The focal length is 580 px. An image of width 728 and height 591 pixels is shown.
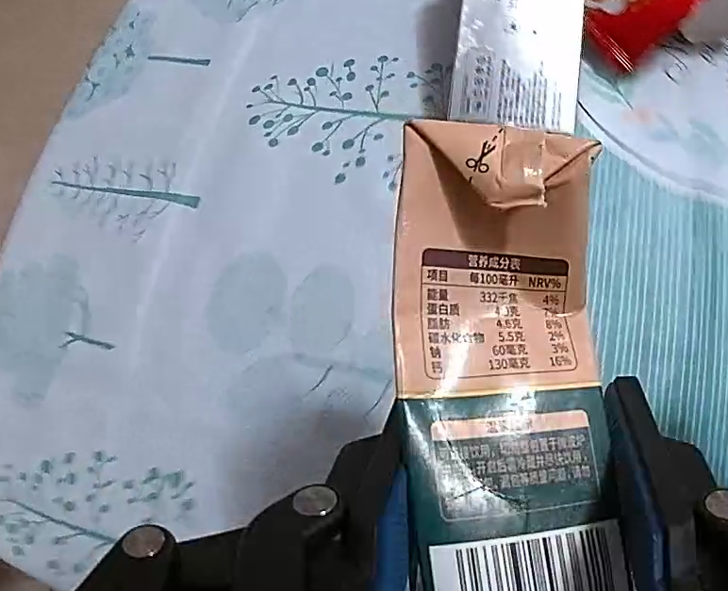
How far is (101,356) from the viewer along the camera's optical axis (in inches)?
9.91

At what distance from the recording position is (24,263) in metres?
0.269

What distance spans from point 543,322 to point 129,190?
0.239m

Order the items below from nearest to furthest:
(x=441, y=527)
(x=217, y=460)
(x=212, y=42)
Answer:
(x=441, y=527) → (x=217, y=460) → (x=212, y=42)

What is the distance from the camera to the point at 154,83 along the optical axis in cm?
29.4

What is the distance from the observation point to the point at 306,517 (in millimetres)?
80

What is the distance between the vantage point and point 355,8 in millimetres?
300

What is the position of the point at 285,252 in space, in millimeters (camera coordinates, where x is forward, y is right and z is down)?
(260, -36, -19)

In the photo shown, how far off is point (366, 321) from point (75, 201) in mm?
167

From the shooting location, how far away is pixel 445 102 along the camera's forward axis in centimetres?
27.7

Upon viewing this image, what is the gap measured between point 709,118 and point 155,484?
334mm

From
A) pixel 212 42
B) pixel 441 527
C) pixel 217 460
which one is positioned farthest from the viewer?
pixel 212 42

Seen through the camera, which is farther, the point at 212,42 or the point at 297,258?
the point at 212,42

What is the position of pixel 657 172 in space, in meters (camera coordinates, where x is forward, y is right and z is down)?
(0.259, 0.145, -0.062)

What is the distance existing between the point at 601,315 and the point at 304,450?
0.462ft

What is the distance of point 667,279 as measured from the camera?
9.55 inches

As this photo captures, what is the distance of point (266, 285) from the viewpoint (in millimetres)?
256

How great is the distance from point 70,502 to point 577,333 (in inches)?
9.44

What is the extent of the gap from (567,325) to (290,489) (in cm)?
16.4

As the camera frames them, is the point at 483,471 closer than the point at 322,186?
Yes

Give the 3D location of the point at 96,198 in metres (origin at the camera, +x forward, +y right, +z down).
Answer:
(0.276, -0.141, -0.046)

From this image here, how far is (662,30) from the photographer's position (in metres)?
0.252

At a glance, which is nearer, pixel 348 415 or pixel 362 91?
pixel 348 415
